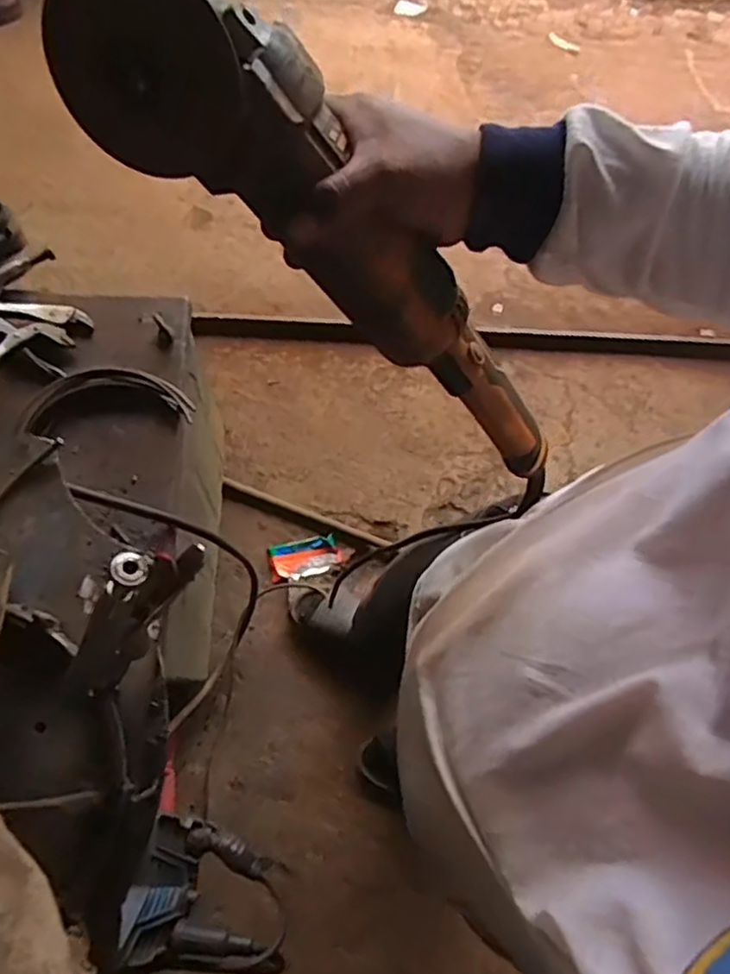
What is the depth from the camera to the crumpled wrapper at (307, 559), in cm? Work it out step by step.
Opposite edges: (268, 569), (348, 550)
Actual size across the view ~ 16.3 cm
Apparent size = sqrt((348 - 268)**2 + (569 - 550)**2) = 82 px
Focal length ~ 690 px
Distance from the camera = focal length * actual size / apparent size = 690 * 16.3 / 82 = 137.2 cm
